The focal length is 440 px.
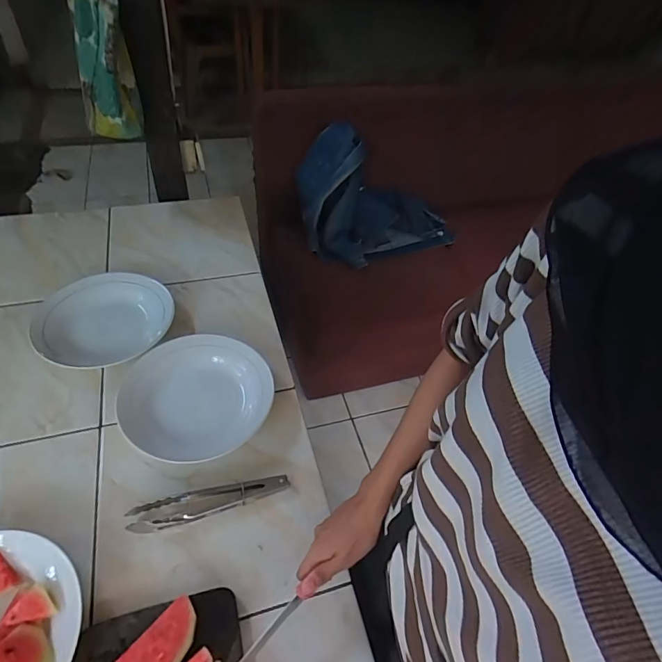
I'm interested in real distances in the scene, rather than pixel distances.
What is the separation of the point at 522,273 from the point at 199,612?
49.4cm

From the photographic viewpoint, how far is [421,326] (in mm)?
1293

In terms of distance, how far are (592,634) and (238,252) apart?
892 millimetres

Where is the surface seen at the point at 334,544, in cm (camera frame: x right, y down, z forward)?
(0.4, 23.7, 49.0)

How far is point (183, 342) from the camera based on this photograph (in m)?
0.72

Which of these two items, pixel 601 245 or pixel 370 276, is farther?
pixel 370 276

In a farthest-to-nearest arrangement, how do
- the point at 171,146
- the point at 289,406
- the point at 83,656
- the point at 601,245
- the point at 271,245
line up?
the point at 271,245, the point at 171,146, the point at 289,406, the point at 83,656, the point at 601,245

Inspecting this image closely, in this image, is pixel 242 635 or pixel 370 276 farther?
pixel 370 276

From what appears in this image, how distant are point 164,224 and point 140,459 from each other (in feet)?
1.86

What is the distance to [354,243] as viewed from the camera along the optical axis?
146.3 centimetres

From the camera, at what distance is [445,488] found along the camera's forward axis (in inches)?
11.83

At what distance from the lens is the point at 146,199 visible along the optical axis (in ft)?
7.84

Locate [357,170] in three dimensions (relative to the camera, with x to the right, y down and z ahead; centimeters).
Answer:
(8.6, -51.3, 141.1)

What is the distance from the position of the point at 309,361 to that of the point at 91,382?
65.9cm

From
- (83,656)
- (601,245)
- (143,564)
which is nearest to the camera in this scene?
(601,245)

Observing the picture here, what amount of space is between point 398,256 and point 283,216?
0.41 m

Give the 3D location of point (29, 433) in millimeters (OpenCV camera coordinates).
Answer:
(-440, 150, 644)

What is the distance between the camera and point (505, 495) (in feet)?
0.78

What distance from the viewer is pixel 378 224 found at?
5.015 ft

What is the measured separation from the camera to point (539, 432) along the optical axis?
0.23 m

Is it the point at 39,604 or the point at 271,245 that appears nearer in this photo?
the point at 39,604

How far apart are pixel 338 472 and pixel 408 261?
75.4 cm

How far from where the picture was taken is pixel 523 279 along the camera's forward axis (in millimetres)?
327
